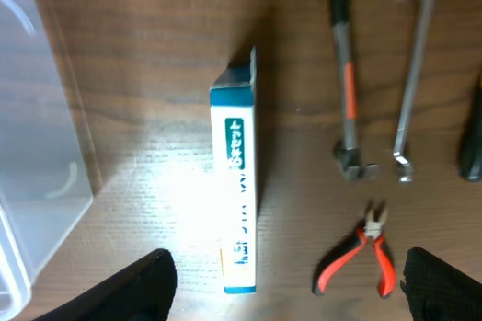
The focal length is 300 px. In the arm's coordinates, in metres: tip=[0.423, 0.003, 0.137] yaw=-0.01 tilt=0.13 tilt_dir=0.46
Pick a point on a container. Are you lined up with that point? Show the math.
Container: pixel (42, 196)
Where the gripper would land: (264, 140)
Error right in the picture ≈ -0.177 m
Error up in the picture ≈ -0.043 m
Picture right, in the arm's axes = (cos(yaw), sin(yaw)) = (cos(-0.01), sin(-0.01)) = (1.000, -0.010)
Picture up, in the arm's axes = (-sin(yaw), cos(yaw)) = (0.010, 1.000)
Move = error right × picture right + error up × picture up = -0.177 × (1.000, -0.010) + (-0.043) × (0.010, 1.000) = (-0.177, -0.041) m
Target = tip + move = (0.423, 0.003) + (-0.177, -0.041) = (0.246, -0.038) m
Length of the move = √((-0.177)² + (-0.041)²) = 0.182 m
Lined up (within 0.02 m)? 0.182 ≥ 0.02, so no
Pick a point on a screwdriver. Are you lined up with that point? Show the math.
Screwdriver: pixel (477, 137)
Where the gripper would land: (264, 140)
Error right in the picture ≈ 0.163 m
Error up in the picture ≈ 0.004 m
Picture right, in the arm's axes = (cos(yaw), sin(yaw)) = (cos(-0.01), sin(-0.01)) = (1.000, -0.010)
Picture up, in the arm's axes = (-sin(yaw), cos(yaw)) = (0.010, 1.000)
Move = error right × picture right + error up × picture up = 0.163 × (1.000, -0.010) + 0.004 × (0.010, 1.000) = (0.163, 0.002) m
Target = tip + move = (0.423, 0.003) + (0.163, 0.002) = (0.586, 0.005) m
Length of the move = √(0.163² + 0.002²) = 0.163 m
Lined up (within 0.02 m)? 0.163 ≥ 0.02, so no
